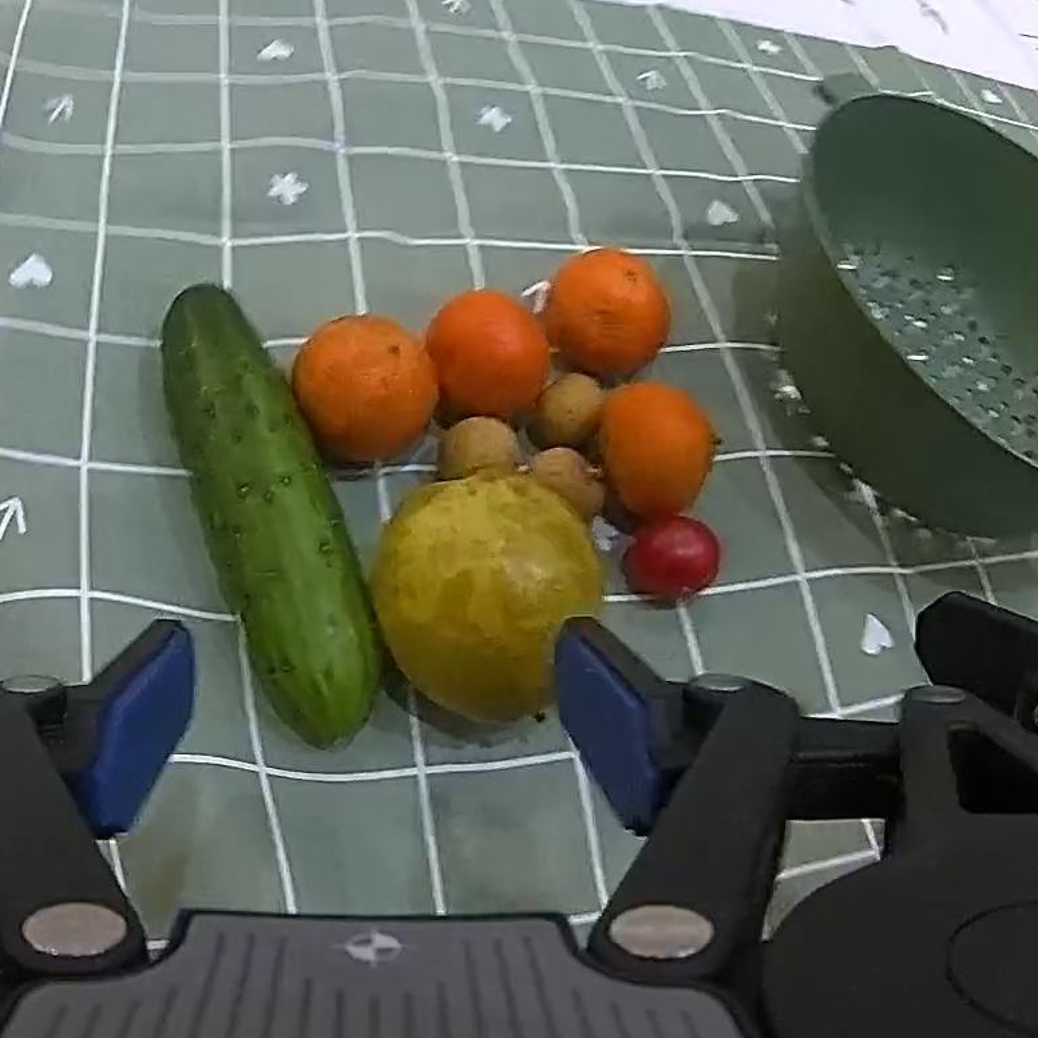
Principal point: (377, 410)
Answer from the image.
Give the 3D coordinates of the colander relative to the camera origin, in metres, with the axis convention x forward, y right, z down.

(0.405, 0.285, -0.027)

What translation vector, in metres, points from the camera to the cucumber? Axes: x forward, y right, z down.

(0.272, -0.028, 0.027)

